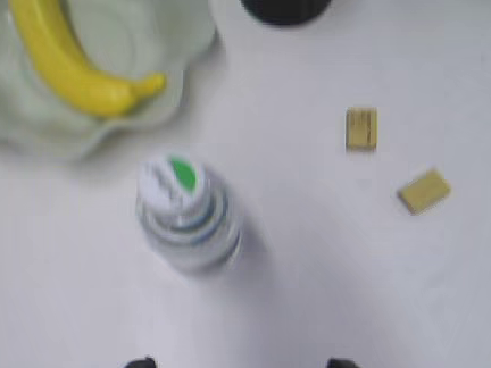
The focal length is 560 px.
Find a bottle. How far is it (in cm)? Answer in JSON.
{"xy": [186, 212], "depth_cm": 24.3}
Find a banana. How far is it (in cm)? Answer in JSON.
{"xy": [98, 93], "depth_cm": 39.0}
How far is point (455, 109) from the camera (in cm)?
41.9
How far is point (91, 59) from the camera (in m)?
0.430
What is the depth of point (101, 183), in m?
0.419
